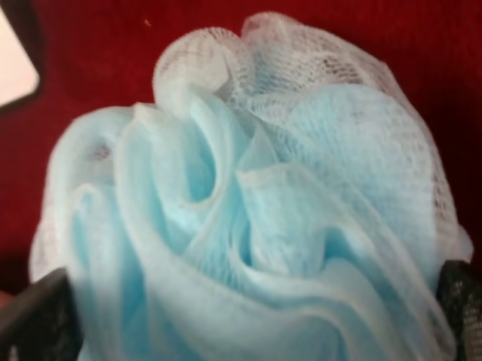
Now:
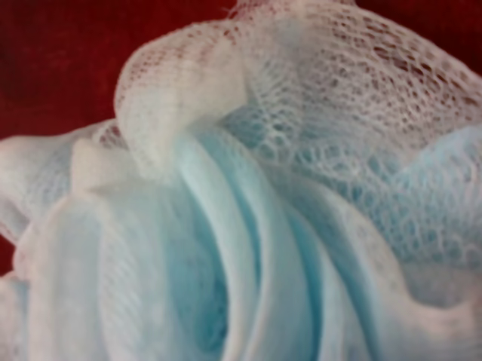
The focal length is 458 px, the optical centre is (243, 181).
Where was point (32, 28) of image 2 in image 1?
[95, 59]
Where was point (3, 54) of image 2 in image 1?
[74, 77]
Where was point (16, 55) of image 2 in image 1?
[84, 77]
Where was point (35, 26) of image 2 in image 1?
[96, 57]
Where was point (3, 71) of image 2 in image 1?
[74, 89]
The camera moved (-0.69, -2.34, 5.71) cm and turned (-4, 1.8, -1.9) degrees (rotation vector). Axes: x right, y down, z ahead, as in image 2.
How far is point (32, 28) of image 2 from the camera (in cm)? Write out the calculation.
Match in image 1: (95, 59)
Lens distortion: small
Corrected for the turn = (95, 59) rotated by (4, -1.8, 1.9) degrees = (80, 17)
Disparity in x = 80 - 32 = 48 px
Pixels from centre = 80 - 243 = -163 px
Depth = (focal length × move right - pixels from centre × move ahead) / disparity = (458 × (-0.69) - (-163) × 5.71) / 48 = (-316.02 - (-930.73)) / 48 = 614.71 / 48 = 12.8 cm
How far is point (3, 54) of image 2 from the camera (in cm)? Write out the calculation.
Match in image 1: (74, 77)
Lens distortion: small
Corrected for the turn = (74, 77) rotated by (4, -1.8, 1.9) degrees = (58, 35)
Disparity in x = 58 - 3 = 55 px
Pixels from centre = 58 - 243 = -185 px
Depth = (focal length × move right - pixels from centre × move ahead) / disparity = (458 × (-0.69) - (-185) × 5.71) / 55 = (-316.02 - (-1056.35)) / 55 = 740.33 / 55 = 13.5 cm
